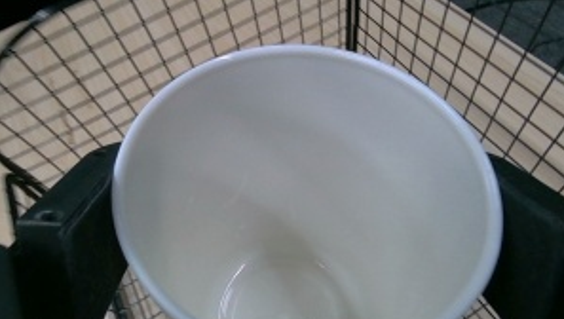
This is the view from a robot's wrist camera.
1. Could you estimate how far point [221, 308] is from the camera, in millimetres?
approximately 124 mm
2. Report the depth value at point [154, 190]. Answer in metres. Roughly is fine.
approximately 0.08 m
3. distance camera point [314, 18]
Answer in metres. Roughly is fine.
approximately 0.37 m
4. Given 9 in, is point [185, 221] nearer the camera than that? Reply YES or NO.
YES
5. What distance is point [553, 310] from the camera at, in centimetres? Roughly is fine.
approximately 7 cm
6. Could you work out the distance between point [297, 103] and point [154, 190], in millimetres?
approximately 36 mm
